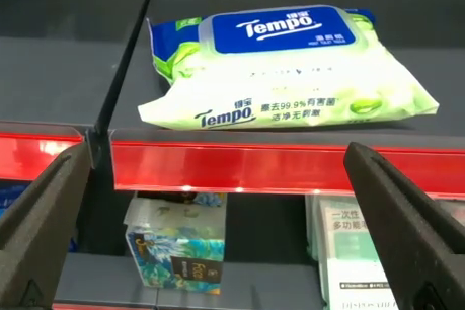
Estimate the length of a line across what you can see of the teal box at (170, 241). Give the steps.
Real span ~ 13.2 cm
Endpoints: (127, 240), (224, 244)
Span in the image = sqrt((224 - 127)**2 + (244 - 240)**2) = 97 px
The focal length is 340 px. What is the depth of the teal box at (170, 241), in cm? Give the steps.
Distance = focal length * real span / span in the image = 340 * 13.2 / 97 = 46.3 cm
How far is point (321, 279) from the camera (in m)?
0.56
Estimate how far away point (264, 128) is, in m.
0.24
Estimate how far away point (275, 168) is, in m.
0.24
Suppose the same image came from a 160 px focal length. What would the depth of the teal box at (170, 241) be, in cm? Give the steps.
Distance = focal length * real span / span in the image = 160 * 13.2 / 97 = 21.8 cm
